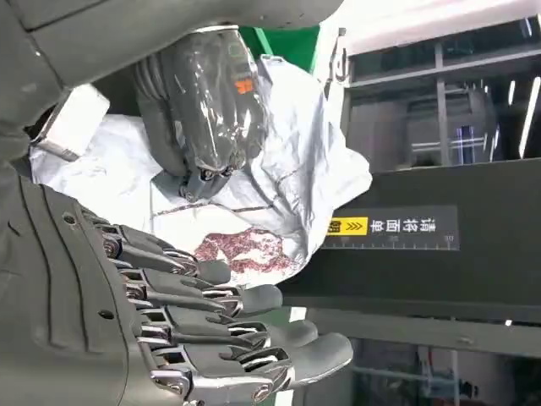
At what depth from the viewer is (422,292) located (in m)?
0.324

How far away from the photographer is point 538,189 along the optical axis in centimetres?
33.9

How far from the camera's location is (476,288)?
310mm

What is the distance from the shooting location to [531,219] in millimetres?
326

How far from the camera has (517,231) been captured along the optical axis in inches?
12.79

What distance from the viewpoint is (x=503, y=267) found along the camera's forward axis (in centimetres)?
31.1

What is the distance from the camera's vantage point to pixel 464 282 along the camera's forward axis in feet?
1.037
